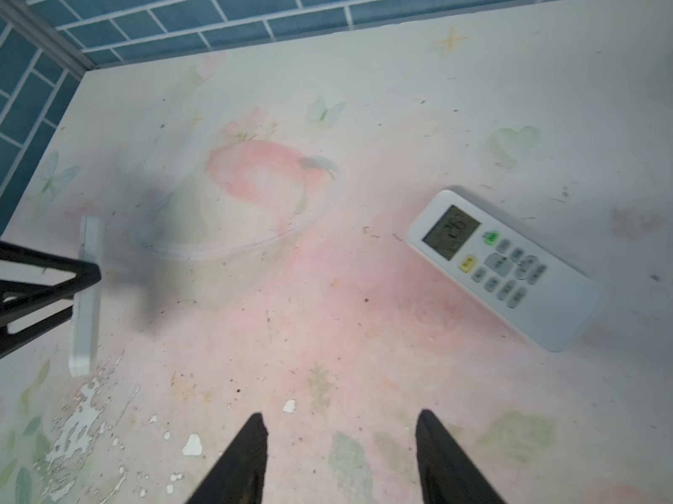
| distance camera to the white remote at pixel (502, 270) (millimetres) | 206 |
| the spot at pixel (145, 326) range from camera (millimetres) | 313 |
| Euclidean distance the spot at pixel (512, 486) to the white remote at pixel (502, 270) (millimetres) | 133 |
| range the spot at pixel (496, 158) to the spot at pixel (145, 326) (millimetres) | 389 |
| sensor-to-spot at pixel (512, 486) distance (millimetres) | 178 |
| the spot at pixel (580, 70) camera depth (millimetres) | 257 |
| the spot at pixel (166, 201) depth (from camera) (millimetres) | 368 |
